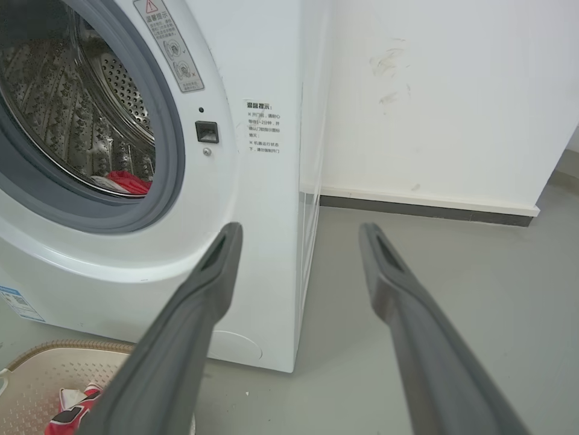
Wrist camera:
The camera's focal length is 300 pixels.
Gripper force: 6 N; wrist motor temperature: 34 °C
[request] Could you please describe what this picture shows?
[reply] A gripper with two grey fingers is in front of a white front-loading washing machine with its door opening uncovered, on a grey floor beside a white wall.
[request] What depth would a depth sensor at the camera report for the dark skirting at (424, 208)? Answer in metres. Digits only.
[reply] 0.948
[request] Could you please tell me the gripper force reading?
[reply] 6 N
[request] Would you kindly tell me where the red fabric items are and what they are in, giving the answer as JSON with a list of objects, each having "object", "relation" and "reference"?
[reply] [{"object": "red fabric", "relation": "in", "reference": "washing machine drum"}, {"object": "red and white fabric", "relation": "in", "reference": "beige basket"}]
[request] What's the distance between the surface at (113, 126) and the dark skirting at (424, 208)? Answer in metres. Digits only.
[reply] 0.911
